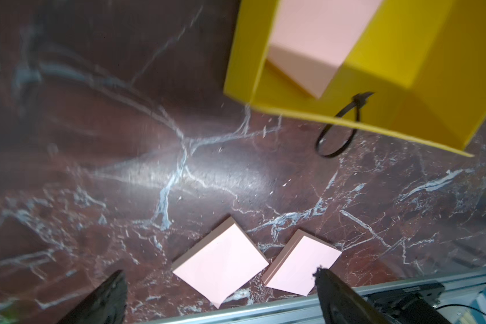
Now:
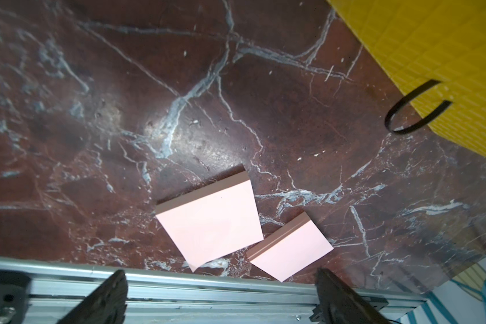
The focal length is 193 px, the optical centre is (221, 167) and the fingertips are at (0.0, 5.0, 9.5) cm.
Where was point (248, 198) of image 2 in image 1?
[239, 237]
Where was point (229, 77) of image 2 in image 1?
[192, 163]
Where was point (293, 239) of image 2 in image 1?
[297, 254]
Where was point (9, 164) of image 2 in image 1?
[69, 267]
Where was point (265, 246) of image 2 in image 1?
[274, 268]
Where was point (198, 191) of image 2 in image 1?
[199, 243]
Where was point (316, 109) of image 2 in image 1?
[266, 156]
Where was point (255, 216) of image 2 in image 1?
[251, 247]
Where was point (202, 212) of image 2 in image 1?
[207, 258]
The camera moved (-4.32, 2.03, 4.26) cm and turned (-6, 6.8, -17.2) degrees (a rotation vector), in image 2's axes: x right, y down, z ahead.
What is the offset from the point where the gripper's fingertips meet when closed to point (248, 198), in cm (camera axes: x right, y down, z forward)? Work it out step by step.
Same point in image 1: (239, 237)
Lens distortion: small
Corrected for the turn = (239, 237) rotated by (6, -6.8, 17.2) degrees = (198, 214)
Parallax in x = 198 − 248 = -50 px
Pixels from centre = 198 − 221 = -23 px
Depth = (focal length × move right − pixels from centre × move ahead) / parallax = (193 × (-4.32) − (-23) × 4.26) / (-50) = (-833.76 − (-97.98)) / (-50) = -735.78 / (-50) = 14.7 cm
Right of the camera ≈ 2.0 cm
Down from the camera ≈ 2.2 cm
From the fingertips = (right, down, depth) − fingertips = (2.0, 2.2, 14.7) − (0.0, 5.0, 9.5) = (2.0, -2.8, 5.2) cm
If I closed now, would that point be between the fingertips? no
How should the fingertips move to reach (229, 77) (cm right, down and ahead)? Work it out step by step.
Same point in image 1: (192, 163)
Lens distortion: small
Corrected for the turn = (192, 163) rotated by (6, -6.8, 17.2) degrees = (174, 130)
Parallax in x = 174 − 229 = -55 px
Pixels from centre = 174 − 221 = -47 px
Depth = (focal length × move right − pixels from centre × move ahead) / parallax = (193 × (-4.32) − (-47) × 4.26) / (-55) = (-833.76 − (-200.22)) / (-55) = -633.54 / (-55) = 11.5 cm
Right of the camera ≈ 0.5 cm
Down from the camera ≈ -5.1 cm
From the fingertips = (right, down, depth) − fingertips = (0.5, -5.1, 11.5) − (0.0, 5.0, 9.5) = (0.5, -10.1, 2.0) cm
If I closed now, would that point be between the fingertips? no
